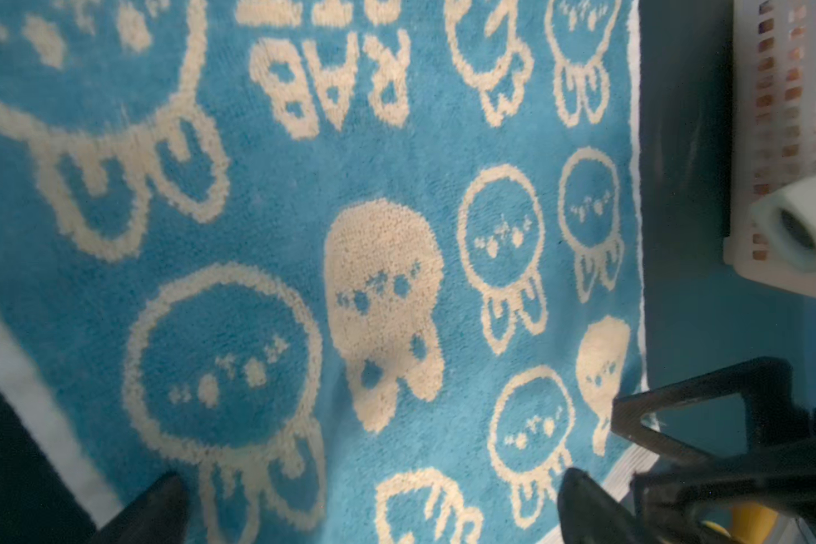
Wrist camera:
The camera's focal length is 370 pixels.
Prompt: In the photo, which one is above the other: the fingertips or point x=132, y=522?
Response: the fingertips

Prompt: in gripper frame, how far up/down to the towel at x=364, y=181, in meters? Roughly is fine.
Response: 0.05 meters up

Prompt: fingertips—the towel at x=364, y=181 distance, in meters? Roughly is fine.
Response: 0.07 meters

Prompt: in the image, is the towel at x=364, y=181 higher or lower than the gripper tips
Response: higher

